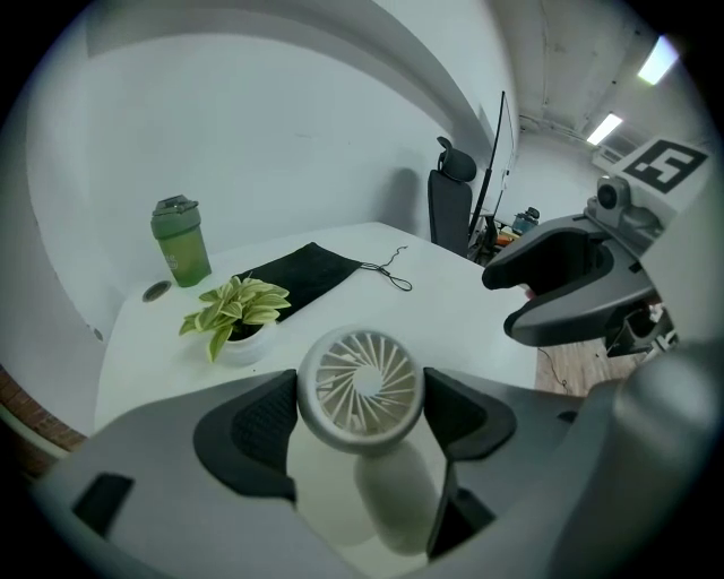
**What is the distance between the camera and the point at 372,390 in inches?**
3

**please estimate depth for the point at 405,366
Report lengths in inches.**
3

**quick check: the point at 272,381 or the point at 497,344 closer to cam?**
point at 272,381

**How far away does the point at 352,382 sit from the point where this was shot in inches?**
3

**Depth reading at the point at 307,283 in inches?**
11

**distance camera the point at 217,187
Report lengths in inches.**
12

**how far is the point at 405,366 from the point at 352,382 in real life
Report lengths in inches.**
1

